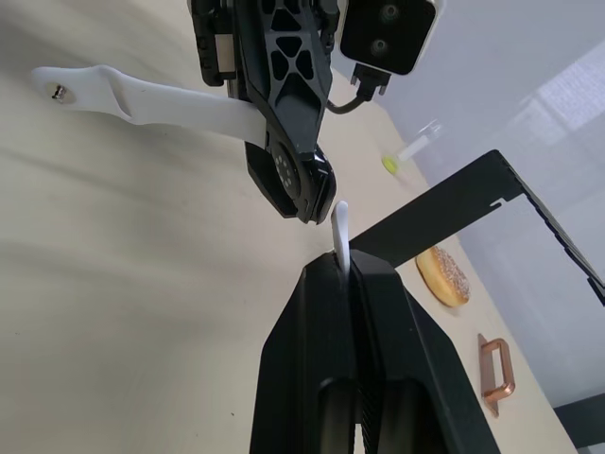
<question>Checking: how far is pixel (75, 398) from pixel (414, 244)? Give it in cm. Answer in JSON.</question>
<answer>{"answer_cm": 23.4}</answer>
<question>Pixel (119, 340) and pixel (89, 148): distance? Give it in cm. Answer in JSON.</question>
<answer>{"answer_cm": 12.0}</answer>
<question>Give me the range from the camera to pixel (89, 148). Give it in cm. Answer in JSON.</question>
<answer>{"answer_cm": 22.4}</answer>
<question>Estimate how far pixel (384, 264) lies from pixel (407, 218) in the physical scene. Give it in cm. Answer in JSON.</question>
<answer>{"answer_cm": 19.7}</answer>
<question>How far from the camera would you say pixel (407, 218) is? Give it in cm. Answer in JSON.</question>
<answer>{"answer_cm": 27.1}</answer>
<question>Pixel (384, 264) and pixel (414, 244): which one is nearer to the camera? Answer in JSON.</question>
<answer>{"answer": "pixel (384, 264)"}</answer>
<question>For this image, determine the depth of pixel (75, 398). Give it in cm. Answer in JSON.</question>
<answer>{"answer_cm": 15.0}</answer>
